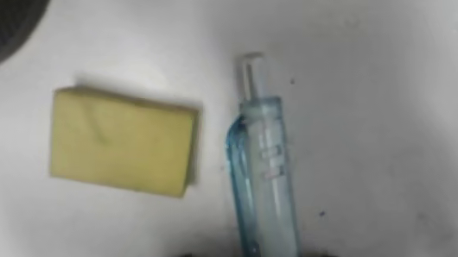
1. The length of the yellow eraser at [119, 141] is what?
A) 1.8 cm
B) 5.9 cm
C) 3.3 cm
C
2. the yellow eraser at [119, 141] how wide
[cm]
2.2 cm
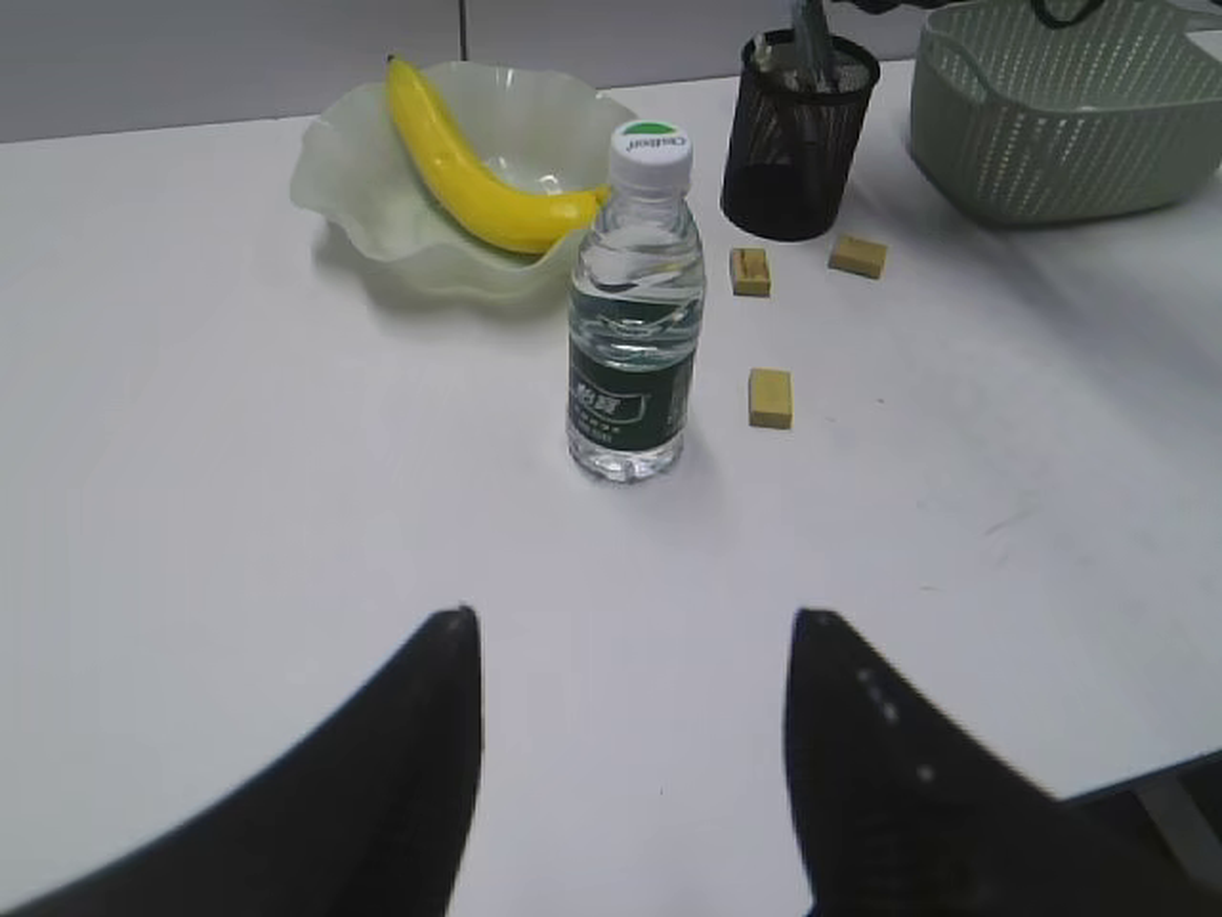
3. the bottle at [638, 276] how wide
A) 5.4 cm
B) 1.9 cm
C) 3.2 cm
D) 9.2 cm
A
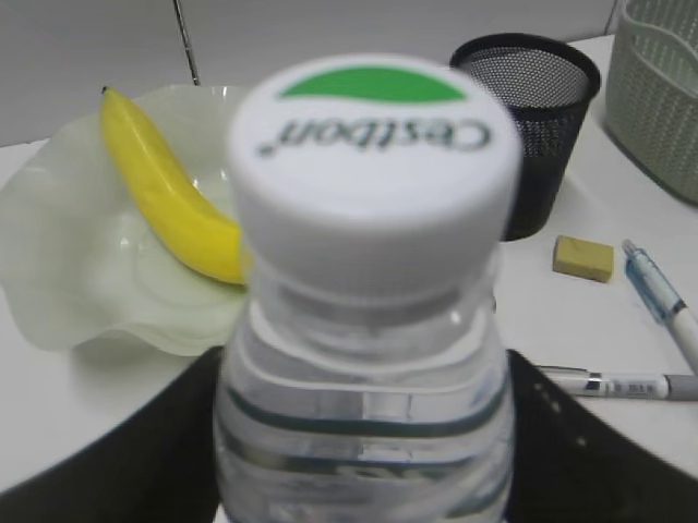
4. the banana at [197, 233] how wide
A) 7.2 cm
B) 10.3 cm
C) 5.1 cm
D) 3.5 cm
D
